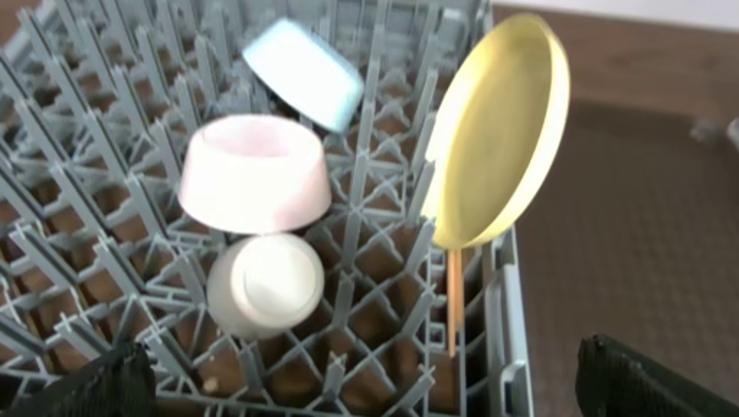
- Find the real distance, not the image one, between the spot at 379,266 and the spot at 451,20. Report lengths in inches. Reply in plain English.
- The direct distance between the spot at 379,266 and the spot at 451,20 works out to 12.3 in.
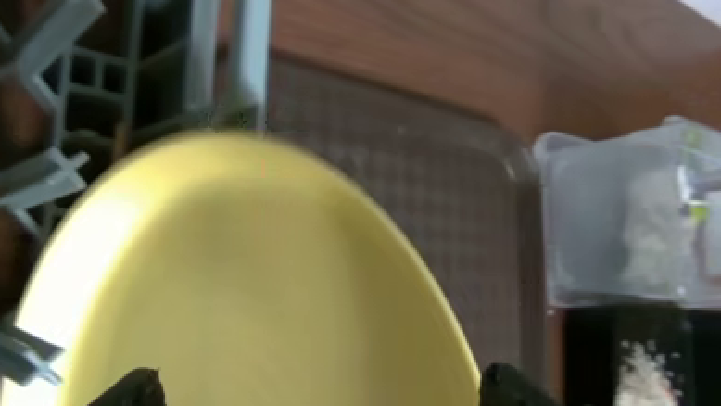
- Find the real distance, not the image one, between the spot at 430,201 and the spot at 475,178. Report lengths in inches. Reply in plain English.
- The direct distance between the spot at 430,201 and the spot at 475,178 works out to 2.1 in.
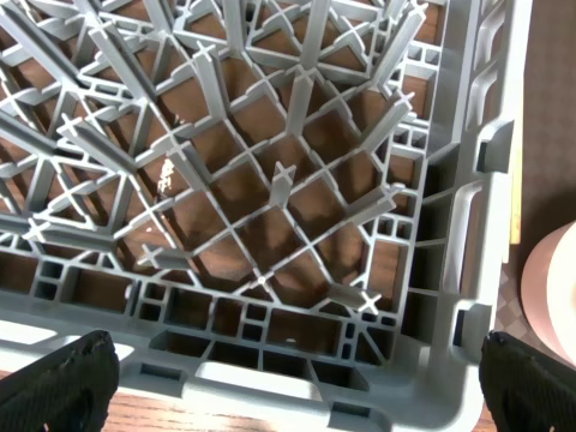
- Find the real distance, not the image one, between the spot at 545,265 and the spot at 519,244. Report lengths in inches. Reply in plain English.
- The direct distance between the spot at 545,265 and the spot at 519,244 works out to 1.8 in.
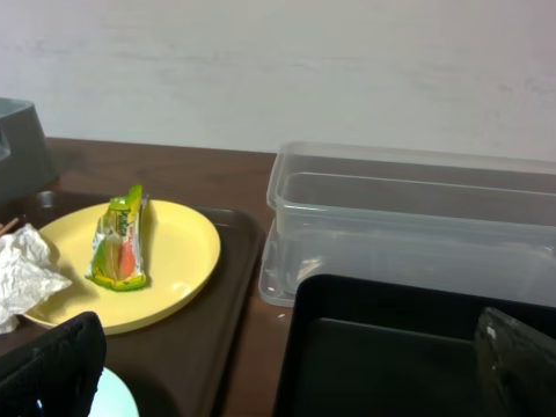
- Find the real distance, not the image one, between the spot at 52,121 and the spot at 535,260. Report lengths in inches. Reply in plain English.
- The direct distance between the spot at 52,121 and the spot at 535,260 works out to 27.4 in.
